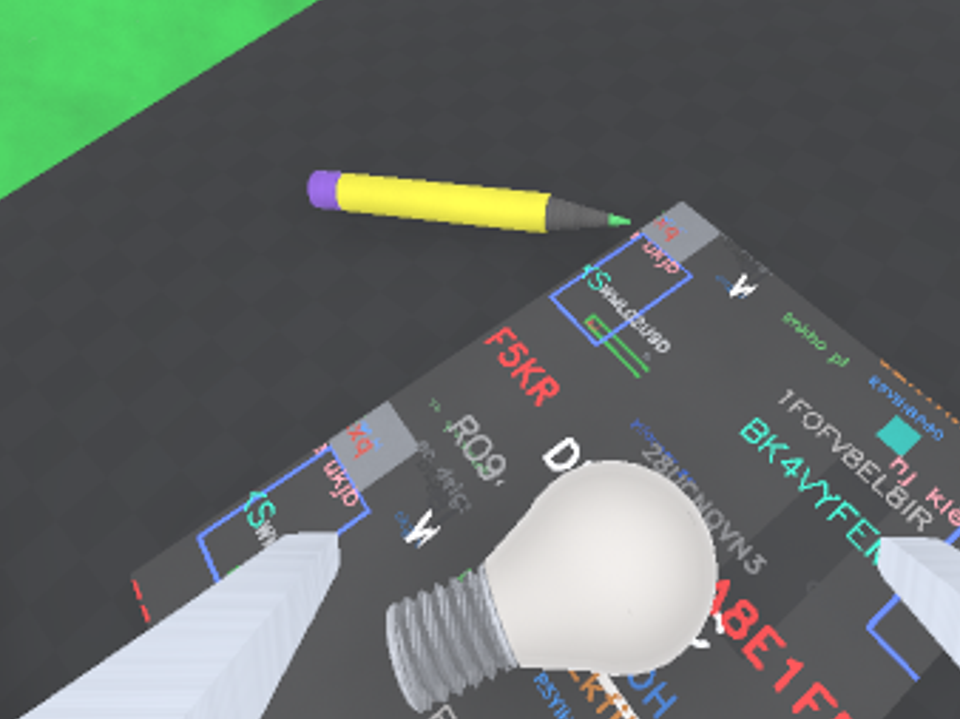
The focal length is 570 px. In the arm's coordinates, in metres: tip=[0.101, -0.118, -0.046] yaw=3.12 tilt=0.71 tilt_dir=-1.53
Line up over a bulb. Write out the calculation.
Bulb: pixel (566, 589)
Going straight down, the gripper lands at: (600, 583)
Offset right in the picture ≈ -0.008 m
Offset up in the picture ≈ -0.001 m
Picture right, in the arm's axes = (cos(yaw), sin(yaw)) = (cos(3.12), sin(3.12)) = (-1.000, 0.022)
Picture up, in the arm's axes = (-sin(yaw), cos(yaw)) = (-0.022, -1.000)
Move = offset right × picture right + offset up × picture up = -0.008 × (-1.000, 0.022) + (-0.001) × (-0.022, -1.000) = (0.008, 0.001) m
New position = tip + move = (0.101, -0.118) + (0.008, 0.001) = (0.109, -0.117) m
Length of the move = √(0.008² + 0.001²) = 0.008 m
Lined up to begin with (within 0.02 m)? 0.008 < 0.02, so yes
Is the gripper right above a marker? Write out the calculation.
Marker: pixel (453, 203)
Going straight down, the gripper lands at: (600, 583)
Offset right in the picture ≈ -0.057 m
Offset up in the picture ≈ 0.163 m
Picture right, in the arm's axes = (cos(yaw), sin(yaw)) = (cos(3.12), sin(3.12)) = (-1.000, 0.022)
Picture up, in the arm's axes = (-sin(yaw), cos(yaw)) = (-0.022, -1.000)
Move = offset right × picture right + offset up × picture up = -0.057 × (-1.000, 0.022) + 0.163 × (-0.022, -1.000) = (0.053, -0.164) m
New position = tip + move = (0.101, -0.118) + (0.053, -0.164) = (0.154, -0.282) m
Length of the move = √(0.053² + (-0.164)²) = 0.172 m
Lined up (within 0.02 m)? 0.172 ≥ 0.02, so no
